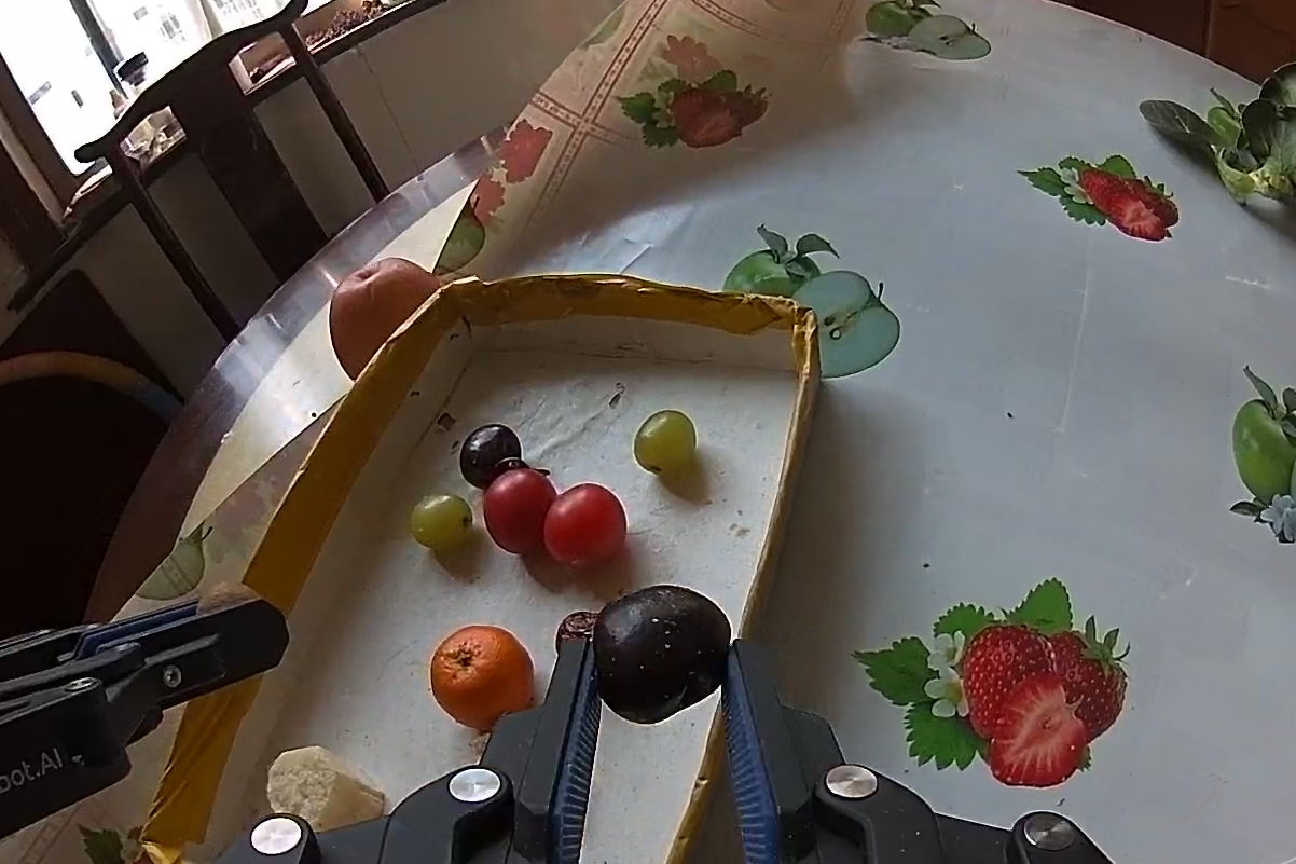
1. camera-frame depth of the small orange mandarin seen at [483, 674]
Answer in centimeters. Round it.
~20 cm.
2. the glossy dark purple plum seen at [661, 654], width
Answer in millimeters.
~24 mm.
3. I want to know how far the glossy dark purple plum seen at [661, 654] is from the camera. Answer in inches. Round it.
~4 in.
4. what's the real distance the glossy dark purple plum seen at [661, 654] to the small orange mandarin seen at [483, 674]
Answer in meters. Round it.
~0.11 m.
